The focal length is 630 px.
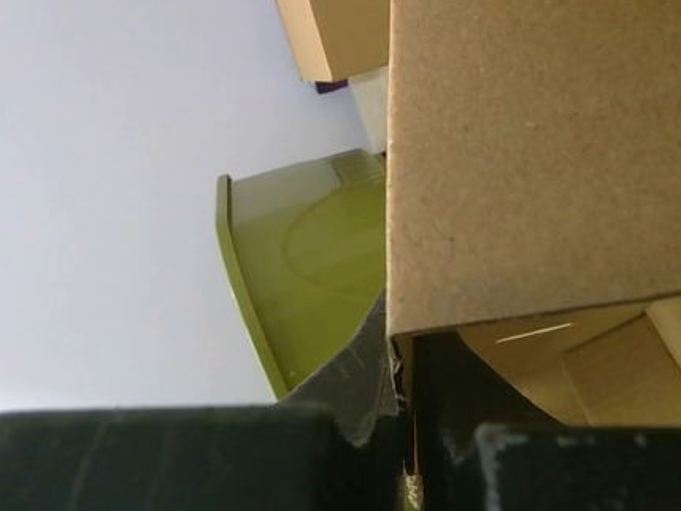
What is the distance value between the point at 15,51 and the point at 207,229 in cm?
30.1

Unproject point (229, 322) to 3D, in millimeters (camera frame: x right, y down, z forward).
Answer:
(-132, 81, 781)

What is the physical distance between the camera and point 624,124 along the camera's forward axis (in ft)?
0.30

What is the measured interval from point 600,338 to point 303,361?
26.3 cm

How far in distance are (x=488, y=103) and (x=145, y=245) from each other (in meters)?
0.72

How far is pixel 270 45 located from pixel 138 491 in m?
0.80

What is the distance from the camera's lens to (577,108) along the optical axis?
3.72 inches

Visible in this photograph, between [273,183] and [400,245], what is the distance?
0.48m

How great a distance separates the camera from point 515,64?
0.10m

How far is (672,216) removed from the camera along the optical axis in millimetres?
82

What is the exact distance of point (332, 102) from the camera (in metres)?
0.79

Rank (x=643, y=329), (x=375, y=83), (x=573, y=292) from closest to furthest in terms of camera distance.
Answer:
(x=573, y=292), (x=643, y=329), (x=375, y=83)

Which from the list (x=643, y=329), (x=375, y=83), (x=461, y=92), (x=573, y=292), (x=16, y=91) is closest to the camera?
(x=573, y=292)

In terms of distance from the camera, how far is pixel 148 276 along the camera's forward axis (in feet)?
2.54

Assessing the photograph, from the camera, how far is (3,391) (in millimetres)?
764

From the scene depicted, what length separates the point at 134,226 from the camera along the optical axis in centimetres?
77.4

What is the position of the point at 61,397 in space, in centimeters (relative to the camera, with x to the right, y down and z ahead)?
(-32.0, 16.3, 76.9)

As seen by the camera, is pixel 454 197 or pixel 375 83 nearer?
pixel 454 197

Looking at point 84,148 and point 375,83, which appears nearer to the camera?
point 375,83

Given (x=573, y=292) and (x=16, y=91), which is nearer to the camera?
(x=573, y=292)

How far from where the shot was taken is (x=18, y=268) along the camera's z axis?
0.77 meters

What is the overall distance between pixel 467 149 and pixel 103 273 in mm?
736

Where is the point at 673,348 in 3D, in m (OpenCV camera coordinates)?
(0.120, 0.034, 0.214)
